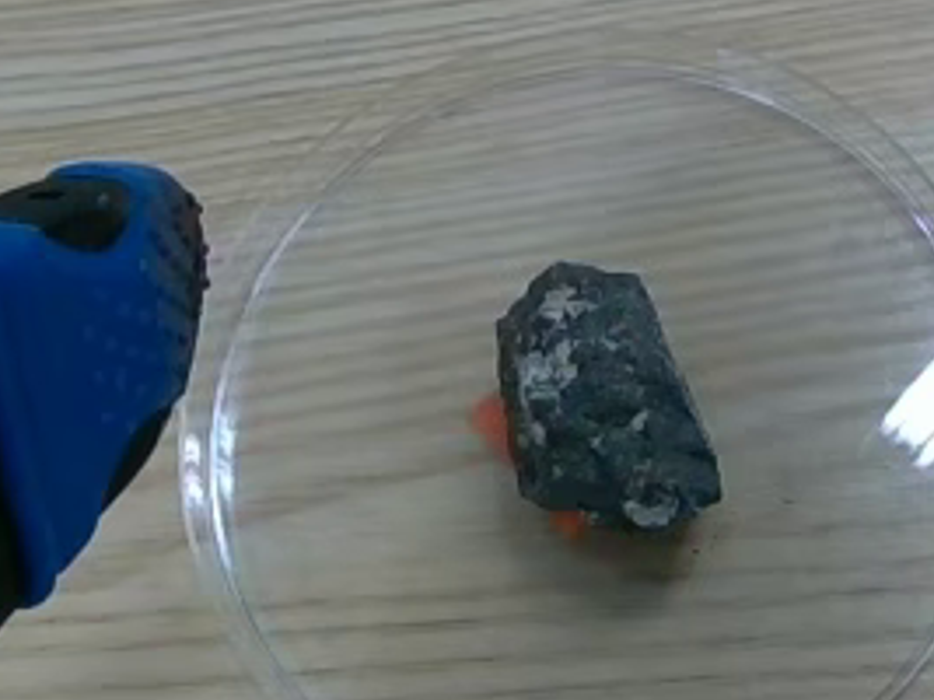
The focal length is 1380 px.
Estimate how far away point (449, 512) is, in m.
0.156
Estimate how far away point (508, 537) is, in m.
0.154
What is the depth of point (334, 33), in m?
0.186
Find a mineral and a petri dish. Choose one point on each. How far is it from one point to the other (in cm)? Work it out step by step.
Mineral: at (606, 404), depth ≈ 14.1 cm
Petri dish: at (295, 663), depth ≈ 15.1 cm
Difference across the image ≈ 4.5 cm
Depth difference = 15.1 − 14.1 = 1.0 cm
Straight-line distance = √(difference across the image² + depth difference²) = √(4.5² + 1.0²) = 4.6 cm
